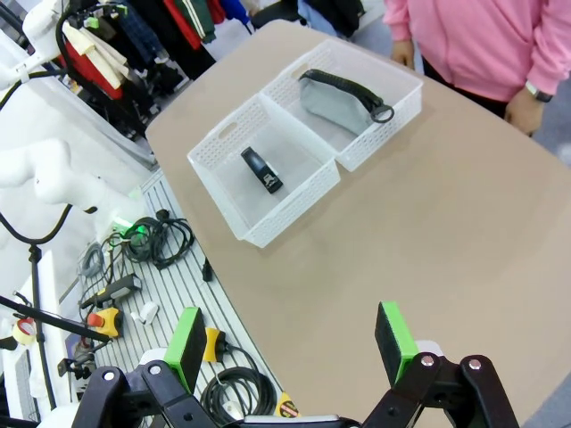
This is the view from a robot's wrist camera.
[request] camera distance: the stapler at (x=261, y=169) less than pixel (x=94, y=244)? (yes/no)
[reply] yes
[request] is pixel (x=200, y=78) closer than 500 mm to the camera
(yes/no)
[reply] no
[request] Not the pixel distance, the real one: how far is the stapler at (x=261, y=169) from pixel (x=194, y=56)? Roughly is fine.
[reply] 1658 mm
